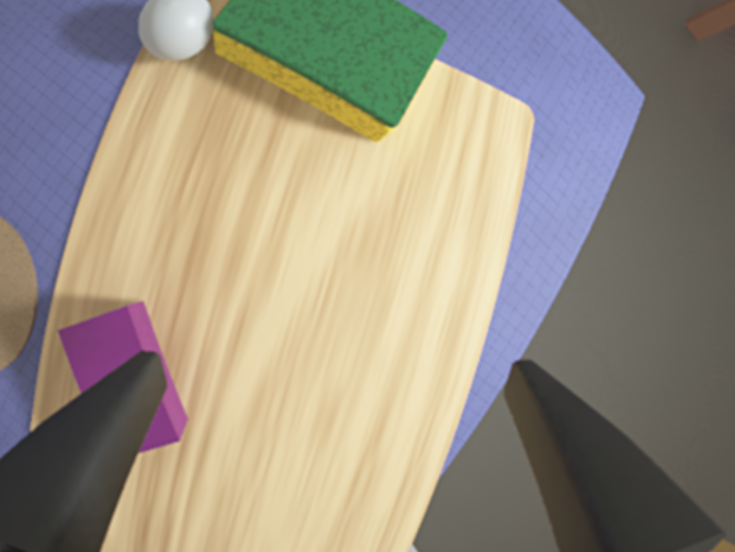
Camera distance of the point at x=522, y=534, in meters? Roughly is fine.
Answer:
around 1.24 m
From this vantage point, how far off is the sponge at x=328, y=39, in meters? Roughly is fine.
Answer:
around 0.19 m
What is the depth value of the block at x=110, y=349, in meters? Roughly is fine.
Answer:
around 0.17 m
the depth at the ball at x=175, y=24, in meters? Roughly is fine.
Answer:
around 0.17 m
